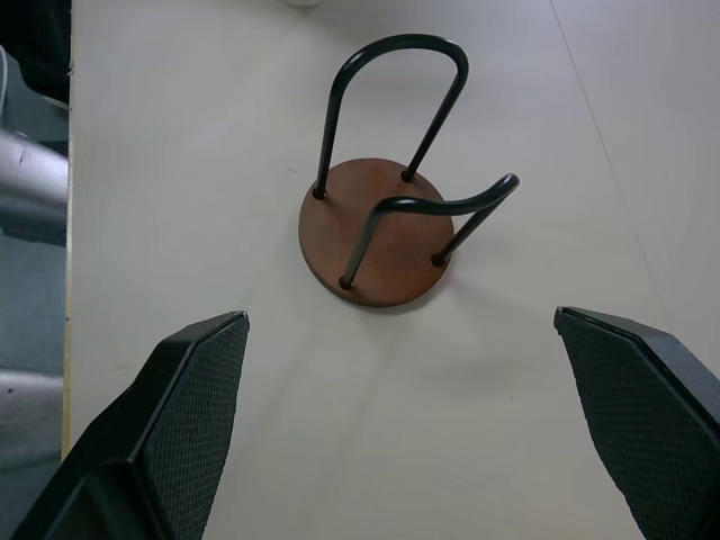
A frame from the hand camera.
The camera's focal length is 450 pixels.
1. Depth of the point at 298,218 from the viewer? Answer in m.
0.280m
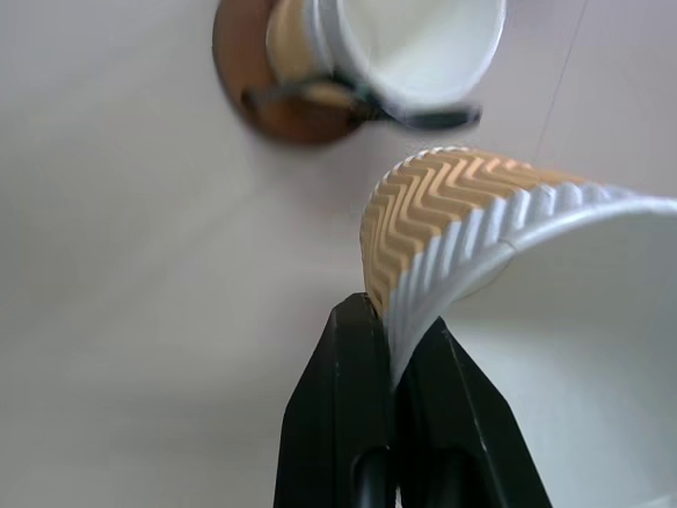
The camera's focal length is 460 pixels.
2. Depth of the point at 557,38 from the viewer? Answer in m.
0.367m
